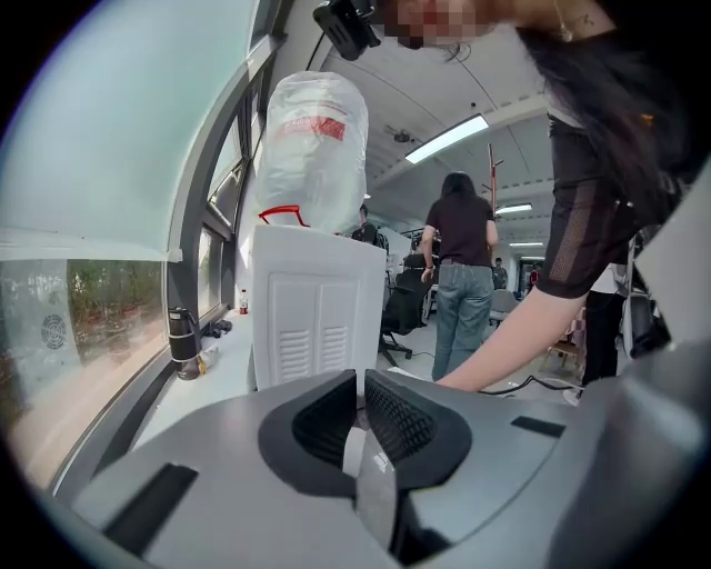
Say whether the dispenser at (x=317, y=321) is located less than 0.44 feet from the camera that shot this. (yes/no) No.
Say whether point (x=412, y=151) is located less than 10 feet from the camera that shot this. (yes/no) Yes.
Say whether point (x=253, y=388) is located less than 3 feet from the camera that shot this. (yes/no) Yes.
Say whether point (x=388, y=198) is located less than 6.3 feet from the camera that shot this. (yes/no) No.
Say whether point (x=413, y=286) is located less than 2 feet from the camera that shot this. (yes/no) No.
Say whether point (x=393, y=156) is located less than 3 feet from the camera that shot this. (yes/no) No.
